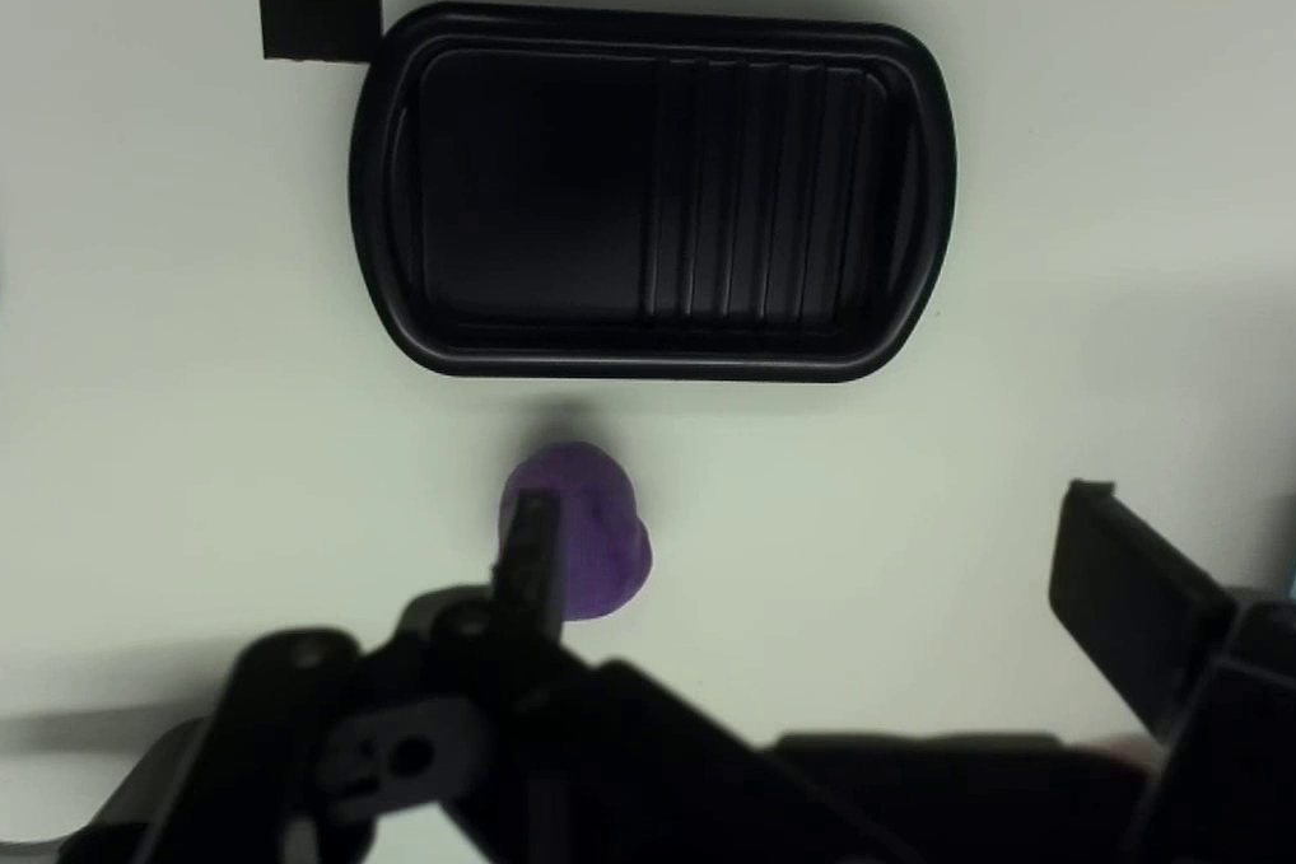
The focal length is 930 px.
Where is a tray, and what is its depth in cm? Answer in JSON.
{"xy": [539, 188], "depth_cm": 41.1}
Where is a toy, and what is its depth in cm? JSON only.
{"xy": [602, 541], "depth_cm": 40.0}
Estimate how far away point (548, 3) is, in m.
0.393
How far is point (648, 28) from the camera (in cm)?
38.4
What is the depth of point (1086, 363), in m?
0.461
